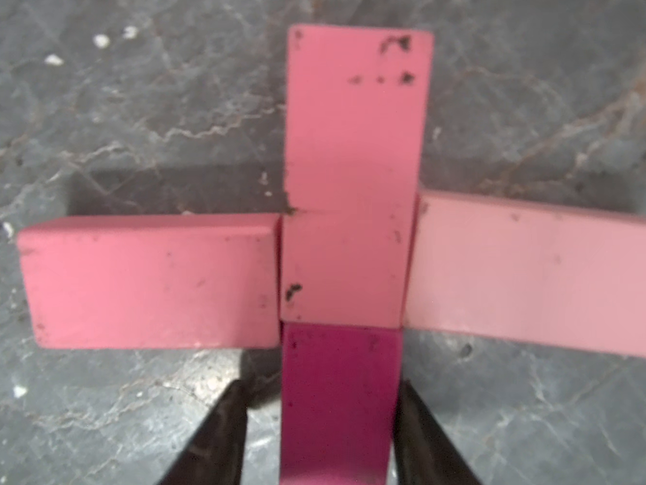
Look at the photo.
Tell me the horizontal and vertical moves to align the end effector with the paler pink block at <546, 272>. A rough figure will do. 49 millimetres right, then 44 millimetres up
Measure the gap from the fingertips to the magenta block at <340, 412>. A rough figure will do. Approximately 17 millimetres
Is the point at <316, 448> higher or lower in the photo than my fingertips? Lower
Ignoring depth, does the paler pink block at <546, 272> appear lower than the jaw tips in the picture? No
